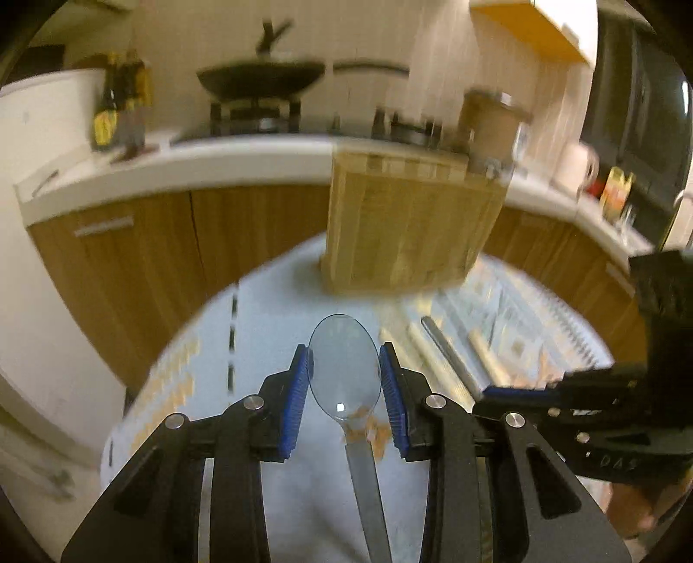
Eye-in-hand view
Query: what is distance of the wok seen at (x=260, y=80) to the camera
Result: The depth is 16 in.
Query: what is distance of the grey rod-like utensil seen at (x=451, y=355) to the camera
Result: The depth is 10 in.
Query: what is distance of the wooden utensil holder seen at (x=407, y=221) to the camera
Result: The depth is 9 in.
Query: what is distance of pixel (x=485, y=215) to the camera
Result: The depth is 10 in.
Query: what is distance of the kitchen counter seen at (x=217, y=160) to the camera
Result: The depth is 12 in.
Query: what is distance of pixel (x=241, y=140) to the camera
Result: The depth is 14 in.
